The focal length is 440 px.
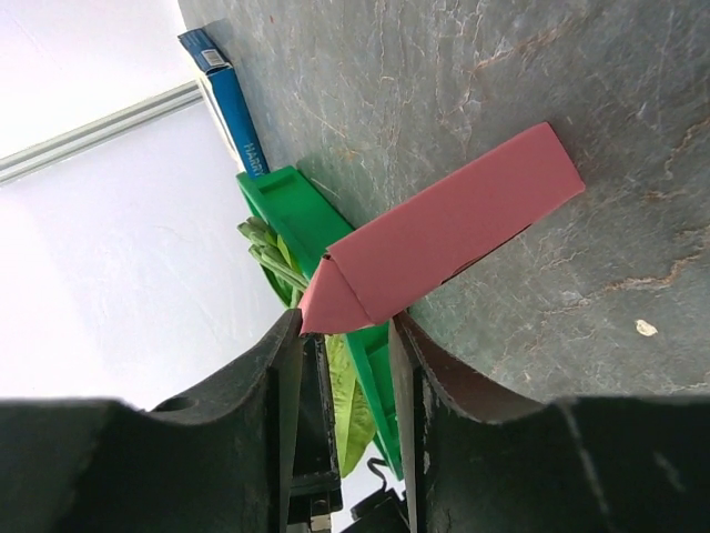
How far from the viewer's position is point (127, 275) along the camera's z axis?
2.545 feet

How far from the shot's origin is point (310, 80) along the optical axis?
0.985ft

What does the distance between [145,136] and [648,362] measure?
0.88m

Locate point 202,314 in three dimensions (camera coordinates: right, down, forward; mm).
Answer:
(-274, 86, 787)

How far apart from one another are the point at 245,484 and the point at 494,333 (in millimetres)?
198

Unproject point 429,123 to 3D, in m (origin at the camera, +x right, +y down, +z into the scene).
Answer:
(0.034, -0.064, 0.194)

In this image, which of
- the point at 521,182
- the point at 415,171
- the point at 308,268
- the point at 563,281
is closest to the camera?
the point at 521,182

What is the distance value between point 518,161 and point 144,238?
78.7cm

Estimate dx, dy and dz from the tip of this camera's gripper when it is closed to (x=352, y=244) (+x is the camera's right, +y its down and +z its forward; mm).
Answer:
(2, -25, -19)

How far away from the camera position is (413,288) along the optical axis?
0.13 metres

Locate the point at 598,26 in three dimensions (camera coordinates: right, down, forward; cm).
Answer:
(6.0, -5.9, 10.5)

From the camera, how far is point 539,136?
5.26 inches

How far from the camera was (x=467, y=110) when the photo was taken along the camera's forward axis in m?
0.17

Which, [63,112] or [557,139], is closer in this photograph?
[557,139]

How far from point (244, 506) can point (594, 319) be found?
142 millimetres

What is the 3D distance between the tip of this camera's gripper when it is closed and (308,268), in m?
0.19

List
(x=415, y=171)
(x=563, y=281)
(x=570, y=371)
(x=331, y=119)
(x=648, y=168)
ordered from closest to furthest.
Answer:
(x=648, y=168), (x=563, y=281), (x=570, y=371), (x=415, y=171), (x=331, y=119)

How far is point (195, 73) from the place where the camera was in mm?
553

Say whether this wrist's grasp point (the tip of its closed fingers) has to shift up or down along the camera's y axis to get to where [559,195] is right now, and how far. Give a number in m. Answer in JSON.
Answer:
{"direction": "up", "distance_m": 0.040}

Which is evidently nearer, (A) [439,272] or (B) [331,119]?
(A) [439,272]

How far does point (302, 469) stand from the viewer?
0.22 metres

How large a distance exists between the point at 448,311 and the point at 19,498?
26.9cm

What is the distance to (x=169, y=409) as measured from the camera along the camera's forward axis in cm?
7.1

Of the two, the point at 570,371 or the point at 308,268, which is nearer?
the point at 570,371

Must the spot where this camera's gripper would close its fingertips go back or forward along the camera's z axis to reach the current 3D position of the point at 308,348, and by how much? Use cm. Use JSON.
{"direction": "forward", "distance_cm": 8.2}

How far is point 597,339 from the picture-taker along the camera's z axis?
164 millimetres

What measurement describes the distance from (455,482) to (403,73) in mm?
175
